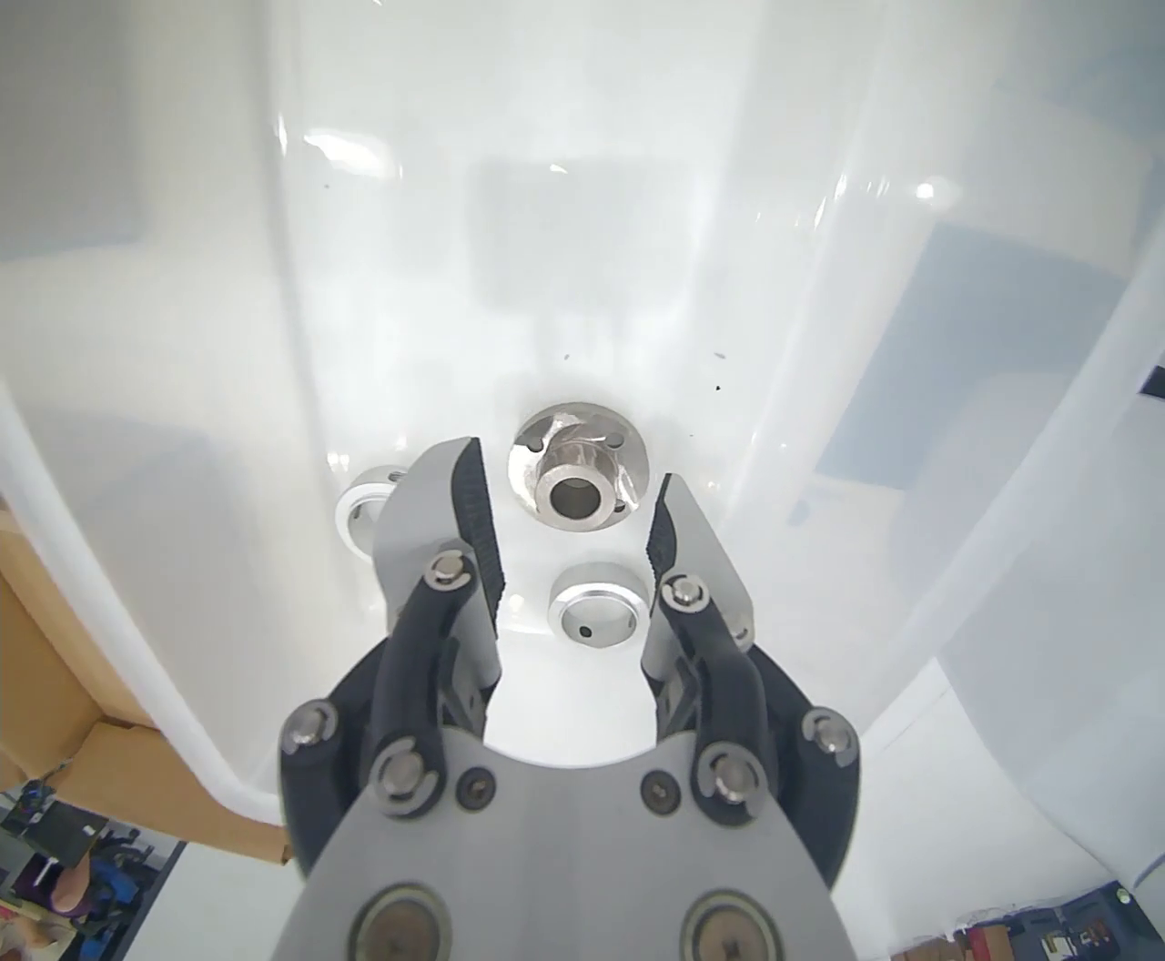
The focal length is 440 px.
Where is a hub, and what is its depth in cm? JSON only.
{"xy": [583, 455], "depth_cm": 15.5}
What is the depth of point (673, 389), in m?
0.161
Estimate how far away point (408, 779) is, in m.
0.057
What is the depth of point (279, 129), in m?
0.128
